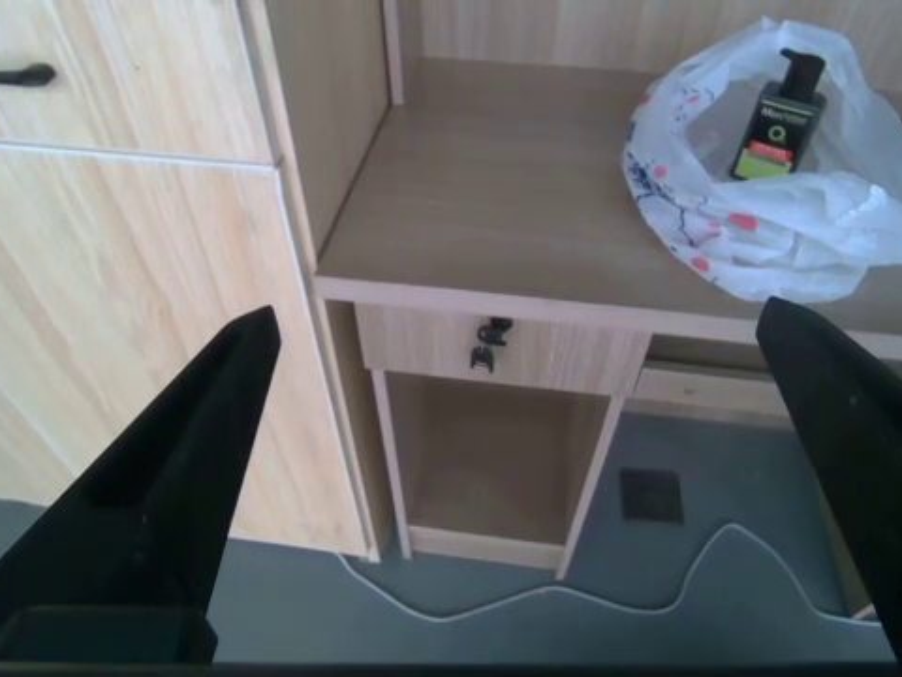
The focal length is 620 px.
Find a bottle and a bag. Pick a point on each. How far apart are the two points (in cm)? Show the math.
Bottle: pixel (790, 104), depth ≈ 57.0 cm
Bag: pixel (782, 236), depth ≈ 49.4 cm
Difference in the image plane ≈ 14.5 cm
Depth difference = 57.0 − 49.4 = 7.6 cm
Straight-line distance = √(difference in the image plane² + depth difference²) = √(14.5² + 7.6²) = 16.4 cm
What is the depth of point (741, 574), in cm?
101.0
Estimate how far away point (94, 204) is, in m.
0.503
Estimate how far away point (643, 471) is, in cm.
111.3
